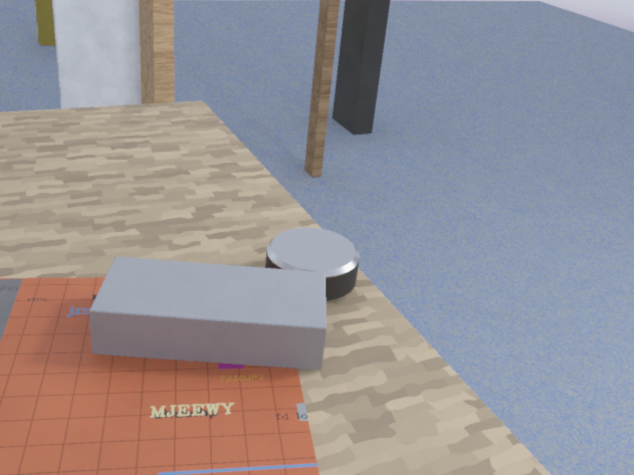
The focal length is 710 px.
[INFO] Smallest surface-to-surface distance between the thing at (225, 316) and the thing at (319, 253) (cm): 0.7 centimeters
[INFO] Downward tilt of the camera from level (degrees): 29°
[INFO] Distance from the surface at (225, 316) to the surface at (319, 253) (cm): 13.5 centimeters
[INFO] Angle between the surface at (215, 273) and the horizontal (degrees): 0°
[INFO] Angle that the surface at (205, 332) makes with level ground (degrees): 90°
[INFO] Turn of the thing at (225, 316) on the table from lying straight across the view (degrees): 0°
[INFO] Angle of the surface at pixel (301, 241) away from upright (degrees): 90°
